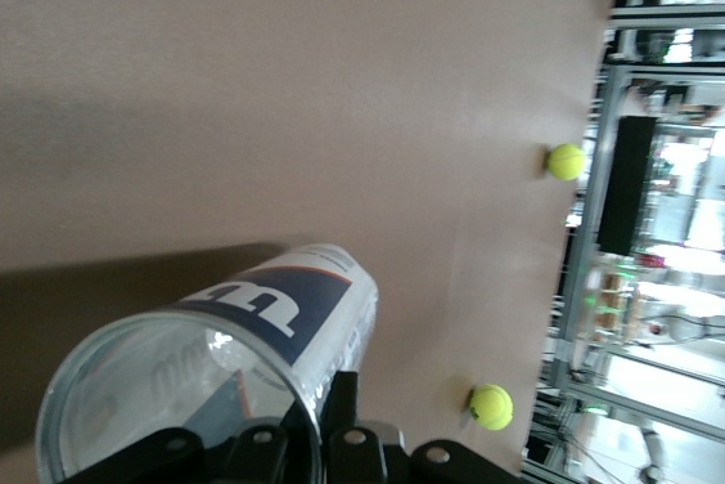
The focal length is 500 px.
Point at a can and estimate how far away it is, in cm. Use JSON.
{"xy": [257, 344], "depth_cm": 12.8}
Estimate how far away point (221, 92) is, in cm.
26.0
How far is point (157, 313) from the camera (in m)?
0.136
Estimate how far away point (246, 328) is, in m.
0.131
